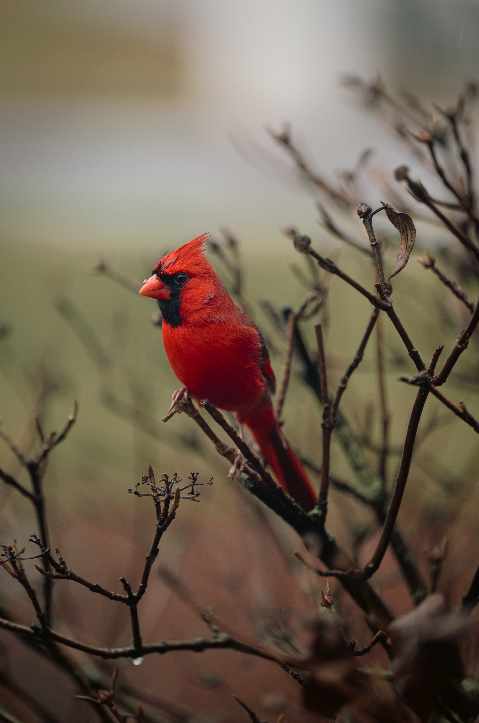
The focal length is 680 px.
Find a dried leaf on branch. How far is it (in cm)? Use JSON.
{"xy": [405, 234], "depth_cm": 45.3}
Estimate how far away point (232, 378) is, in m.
0.578
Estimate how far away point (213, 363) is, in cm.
56.2
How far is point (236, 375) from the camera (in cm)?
57.9
